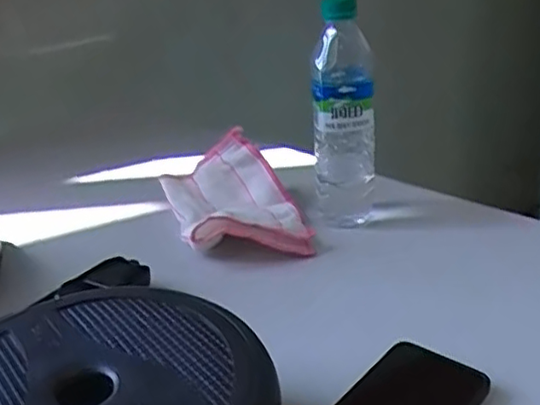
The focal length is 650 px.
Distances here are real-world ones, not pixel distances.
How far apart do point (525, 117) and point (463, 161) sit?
183mm

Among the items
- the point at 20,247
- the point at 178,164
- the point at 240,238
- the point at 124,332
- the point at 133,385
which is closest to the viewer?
the point at 133,385

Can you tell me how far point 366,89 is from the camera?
2.013 ft

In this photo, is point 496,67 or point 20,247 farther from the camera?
point 496,67

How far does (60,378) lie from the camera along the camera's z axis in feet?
1.17

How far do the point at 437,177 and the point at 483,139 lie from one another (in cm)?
14.9

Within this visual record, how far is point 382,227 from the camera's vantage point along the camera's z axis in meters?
0.66

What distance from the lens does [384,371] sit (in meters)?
0.46

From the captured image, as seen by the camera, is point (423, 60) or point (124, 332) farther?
point (423, 60)

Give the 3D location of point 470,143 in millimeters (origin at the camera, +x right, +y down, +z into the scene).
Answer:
(507, -149, 1645)

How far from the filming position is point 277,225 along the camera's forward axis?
641 mm

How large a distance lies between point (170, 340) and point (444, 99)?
4.490ft

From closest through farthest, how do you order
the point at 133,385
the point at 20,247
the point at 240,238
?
the point at 133,385, the point at 240,238, the point at 20,247

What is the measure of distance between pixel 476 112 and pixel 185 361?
1413mm

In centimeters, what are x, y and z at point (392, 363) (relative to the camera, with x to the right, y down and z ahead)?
(8.8, 11.6, 46.4)

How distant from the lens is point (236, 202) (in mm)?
722

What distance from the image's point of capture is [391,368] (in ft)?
1.51

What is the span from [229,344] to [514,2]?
4.715 feet

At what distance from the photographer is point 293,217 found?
657 millimetres

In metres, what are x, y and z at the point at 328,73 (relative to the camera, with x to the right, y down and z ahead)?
(0.057, -0.125, 0.630)

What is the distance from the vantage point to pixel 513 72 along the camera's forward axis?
5.251ft

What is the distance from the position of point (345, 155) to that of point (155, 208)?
0.22m

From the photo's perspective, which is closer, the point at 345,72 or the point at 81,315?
the point at 81,315
